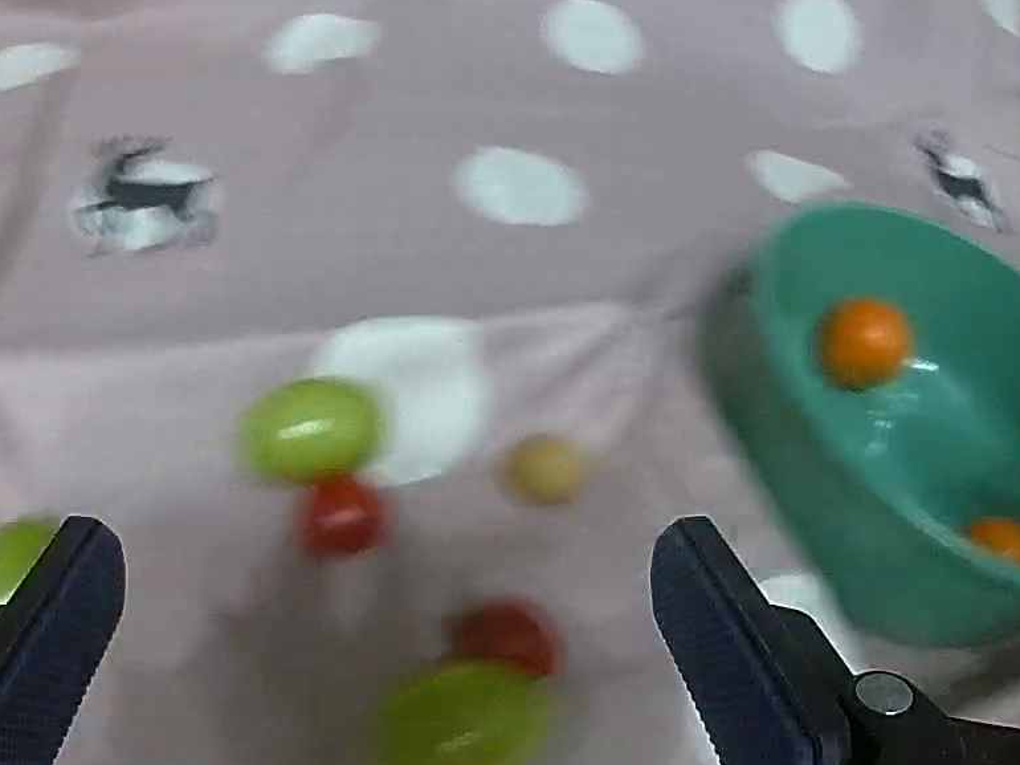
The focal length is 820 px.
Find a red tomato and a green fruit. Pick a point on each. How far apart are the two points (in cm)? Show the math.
Red tomato: at (343, 516), depth: about 25.6 cm
Green fruit: at (321, 427), depth: about 27.2 cm
Gap in the image plane: about 2.8 cm
Depth gap = 27.2 - 25.6 = 1.6 cm
Straight-line distance = sqrt(gap in the image plane^2 + depth gap^2) = sqrt(2.8^2 + 1.6^2) = 3.2 cm
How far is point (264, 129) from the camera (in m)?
0.454
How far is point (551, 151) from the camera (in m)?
0.470
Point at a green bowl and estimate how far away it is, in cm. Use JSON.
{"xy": [1006, 415], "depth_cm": 32.2}
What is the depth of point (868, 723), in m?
0.063
